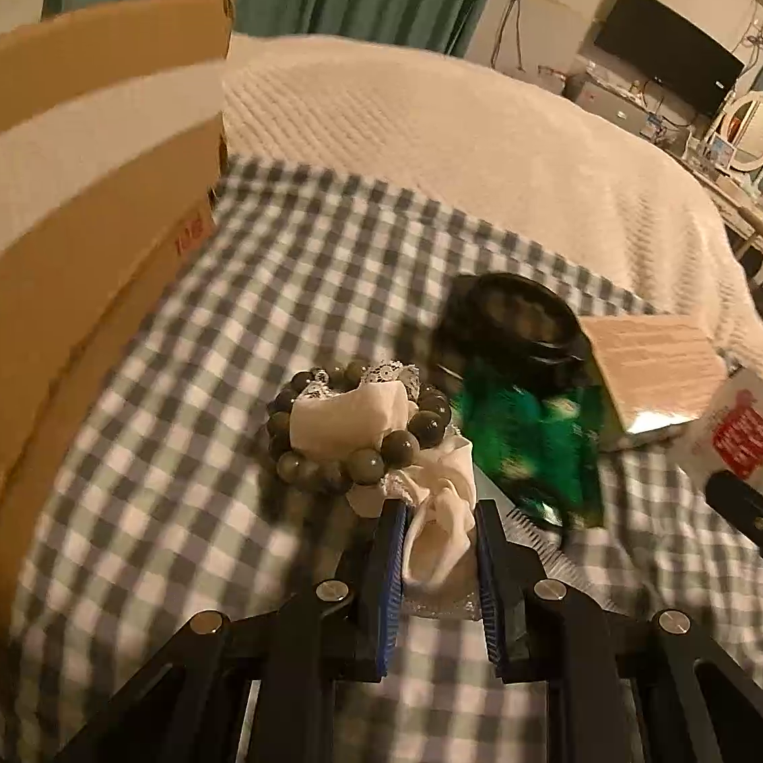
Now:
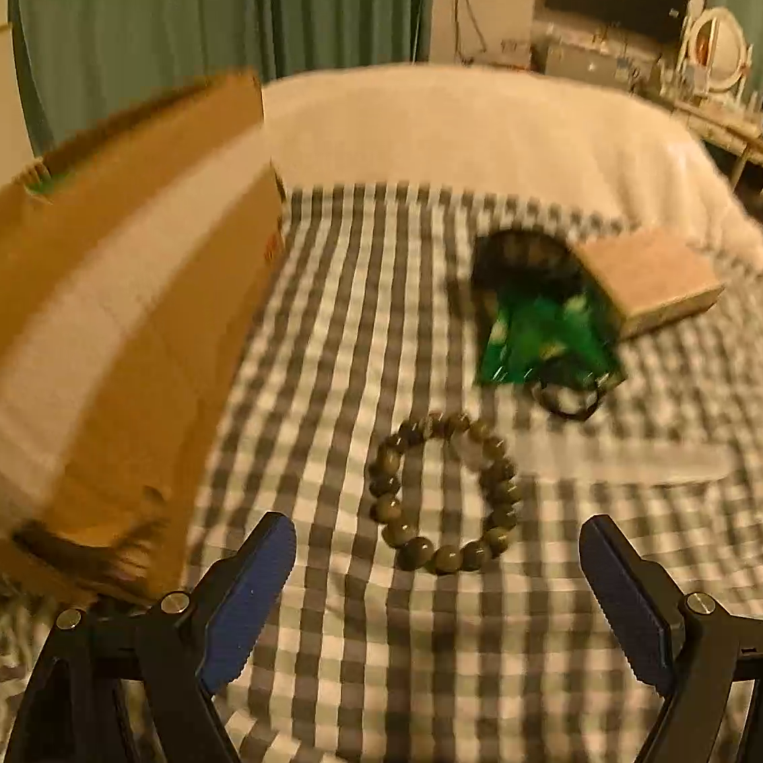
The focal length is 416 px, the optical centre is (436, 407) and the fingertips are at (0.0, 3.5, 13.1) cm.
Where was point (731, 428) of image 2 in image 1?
[707, 590]
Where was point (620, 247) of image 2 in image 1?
[631, 334]
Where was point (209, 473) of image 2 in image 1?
[35, 549]
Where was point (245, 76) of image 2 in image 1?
out of view
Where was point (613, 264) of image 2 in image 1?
[619, 356]
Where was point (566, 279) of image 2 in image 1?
[557, 366]
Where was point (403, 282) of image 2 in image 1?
[342, 317]
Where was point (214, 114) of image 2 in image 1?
[148, 28]
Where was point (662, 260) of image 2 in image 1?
[677, 363]
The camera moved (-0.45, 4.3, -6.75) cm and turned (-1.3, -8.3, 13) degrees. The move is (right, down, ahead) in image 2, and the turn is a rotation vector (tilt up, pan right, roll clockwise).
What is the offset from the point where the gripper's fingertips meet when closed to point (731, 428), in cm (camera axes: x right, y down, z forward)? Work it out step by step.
Match in image 1: (707, 590)
Lens distortion: too large to triangulate
Depth by eye ≈ 21.6 cm
Right of the camera ≈ 18.8 cm
Down from the camera ≈ 1.3 cm
From the fingertips = (right, down, depth) − fingertips = (18.8, 1.3, 21.6) − (0.0, 3.5, 13.1) = (18.8, -2.2, 8.5) cm
Is that point where the fingertips would close? no
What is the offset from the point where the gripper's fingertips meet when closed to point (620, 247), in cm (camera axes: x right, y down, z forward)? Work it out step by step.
Match in image 1: (631, 334)
Lens distortion: too large to triangulate
Depth by eye ≈ 26.5 cm
Right of the camera ≈ 13.4 cm
Down from the camera ≈ -11.7 cm
From the fingertips = (right, down, depth) − fingertips = (13.4, -11.7, 26.5) − (0.0, 3.5, 13.1) = (13.4, -15.2, 13.4) cm
Is that point where the fingertips would close? no
